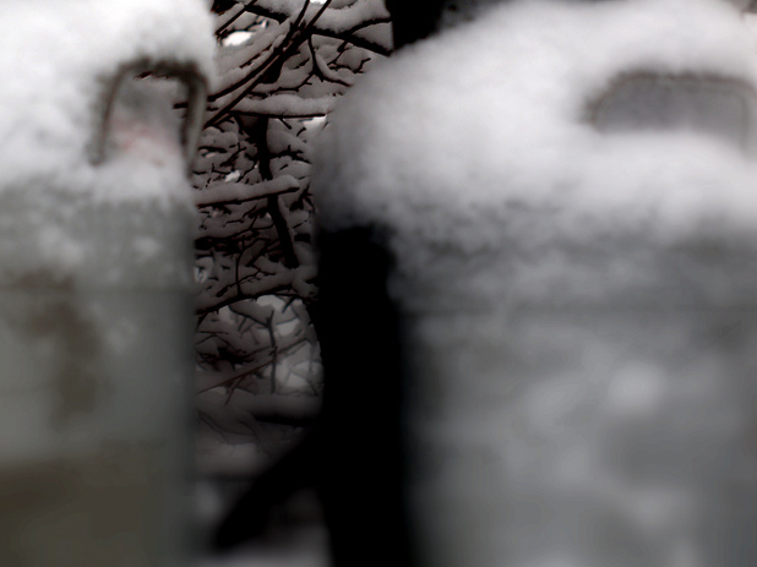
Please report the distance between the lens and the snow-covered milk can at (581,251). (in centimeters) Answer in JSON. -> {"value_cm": 105.4}
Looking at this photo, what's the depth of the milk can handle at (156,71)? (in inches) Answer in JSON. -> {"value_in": 44.1}
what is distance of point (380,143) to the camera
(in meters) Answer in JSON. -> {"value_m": 1.145}
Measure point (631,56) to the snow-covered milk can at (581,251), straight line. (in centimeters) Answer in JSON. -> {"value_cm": 13.8}
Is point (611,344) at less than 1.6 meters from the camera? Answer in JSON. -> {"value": true}
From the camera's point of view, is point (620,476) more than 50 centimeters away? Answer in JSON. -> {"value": true}
